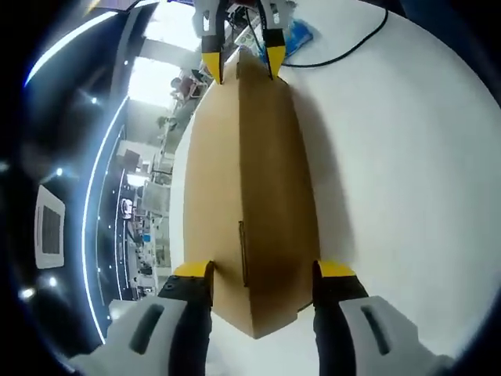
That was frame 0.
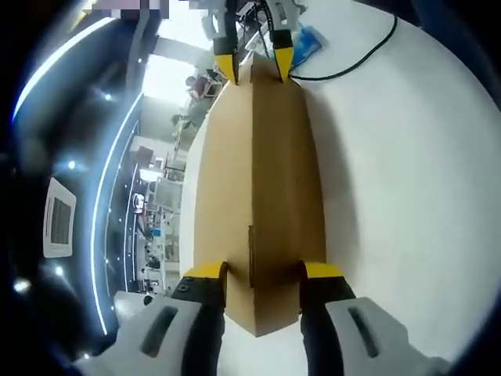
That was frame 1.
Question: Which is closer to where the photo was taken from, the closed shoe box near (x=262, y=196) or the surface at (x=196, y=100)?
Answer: closed shoe box near (x=262, y=196)

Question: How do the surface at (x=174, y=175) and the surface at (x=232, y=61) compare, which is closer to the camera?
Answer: surface at (x=232, y=61)

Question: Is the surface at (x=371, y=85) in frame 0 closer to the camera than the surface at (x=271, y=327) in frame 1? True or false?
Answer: false

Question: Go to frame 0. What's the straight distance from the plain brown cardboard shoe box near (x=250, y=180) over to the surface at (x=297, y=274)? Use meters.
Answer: 0.085

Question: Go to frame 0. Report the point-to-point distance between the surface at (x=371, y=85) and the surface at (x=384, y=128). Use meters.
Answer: 0.055

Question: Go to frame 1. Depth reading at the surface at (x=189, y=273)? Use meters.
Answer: 0.088

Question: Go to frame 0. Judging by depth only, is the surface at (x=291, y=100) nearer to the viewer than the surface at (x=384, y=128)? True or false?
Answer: false

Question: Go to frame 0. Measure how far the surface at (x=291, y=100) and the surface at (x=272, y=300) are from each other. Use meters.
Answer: 0.230

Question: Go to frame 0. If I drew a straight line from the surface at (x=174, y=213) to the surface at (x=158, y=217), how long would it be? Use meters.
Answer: 2.004

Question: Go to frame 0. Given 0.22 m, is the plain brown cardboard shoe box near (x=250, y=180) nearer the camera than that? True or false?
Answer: true

